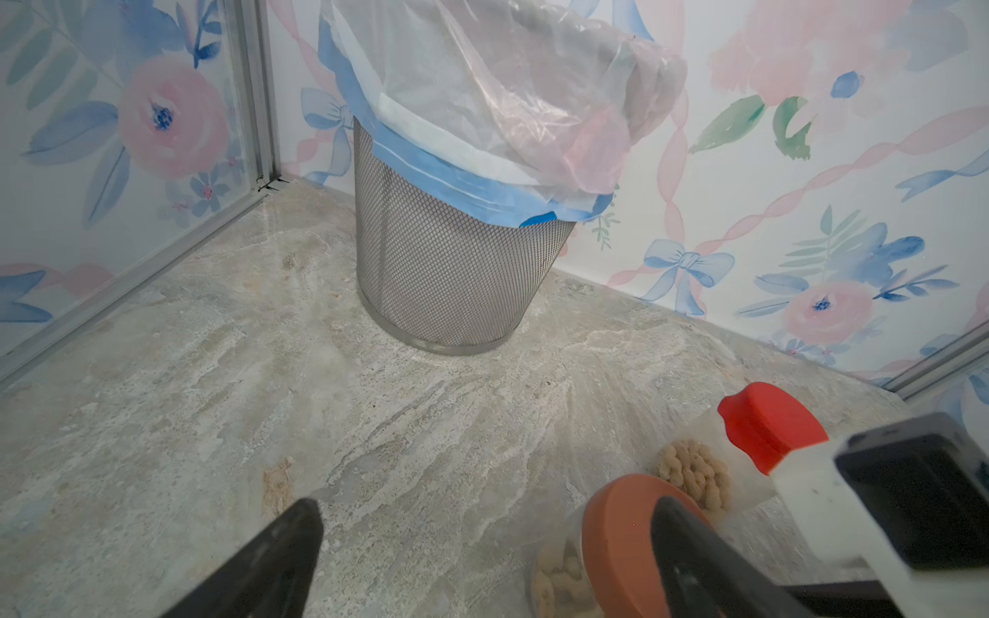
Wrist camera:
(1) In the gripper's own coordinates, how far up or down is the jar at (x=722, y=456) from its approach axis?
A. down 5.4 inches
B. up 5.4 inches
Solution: A. down 5.4 inches
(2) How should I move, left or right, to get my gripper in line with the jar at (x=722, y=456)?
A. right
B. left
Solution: A. right
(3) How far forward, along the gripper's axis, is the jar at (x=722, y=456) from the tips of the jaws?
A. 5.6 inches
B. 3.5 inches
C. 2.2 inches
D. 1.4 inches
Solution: A. 5.6 inches
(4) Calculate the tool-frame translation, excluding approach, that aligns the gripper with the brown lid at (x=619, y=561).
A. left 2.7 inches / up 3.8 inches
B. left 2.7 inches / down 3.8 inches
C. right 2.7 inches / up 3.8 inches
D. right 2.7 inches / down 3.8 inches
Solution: D. right 2.7 inches / down 3.8 inches
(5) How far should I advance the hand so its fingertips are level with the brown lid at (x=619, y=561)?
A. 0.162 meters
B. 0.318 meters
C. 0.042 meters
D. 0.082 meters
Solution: C. 0.042 meters
